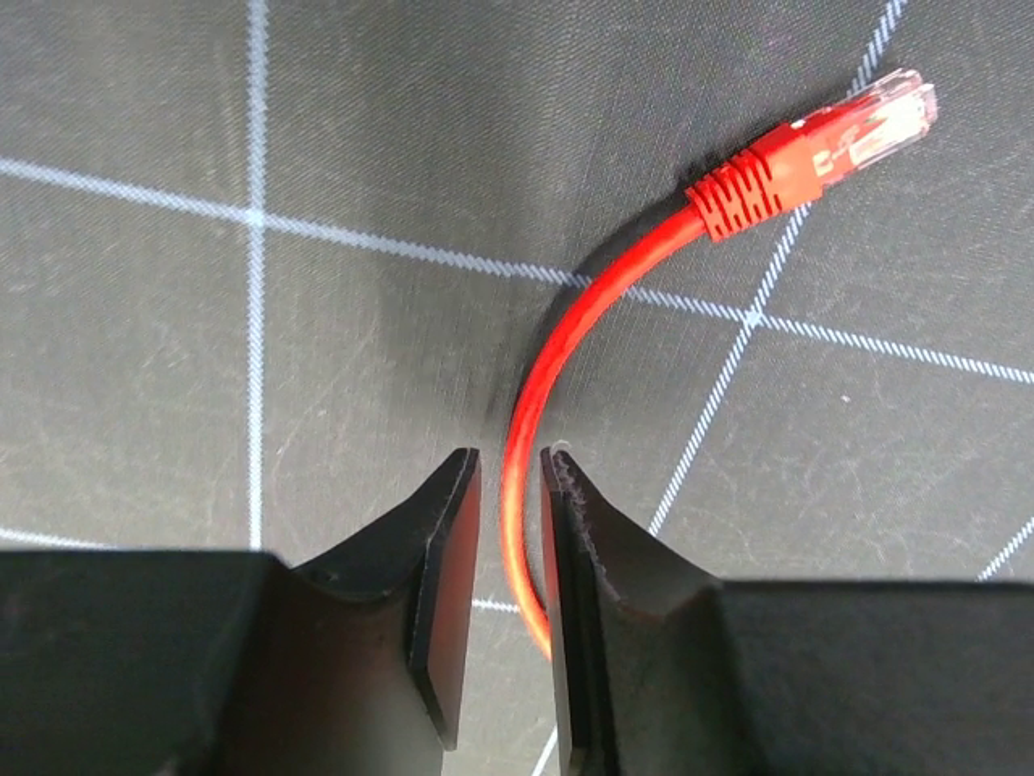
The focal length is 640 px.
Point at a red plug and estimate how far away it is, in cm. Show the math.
Pixel: (802, 157)
Edges: (799, 120), (833, 183)
Span in pixels = √((833 - 799)² + (183 - 120)²) = 72 px
Actual span ≈ 1.3 cm
Depth = focal length × actual span / span in pixels = 640 × 1.3 / 72 = 11.6 cm
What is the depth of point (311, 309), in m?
0.141
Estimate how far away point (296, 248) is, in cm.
13.3
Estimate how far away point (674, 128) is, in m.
0.121
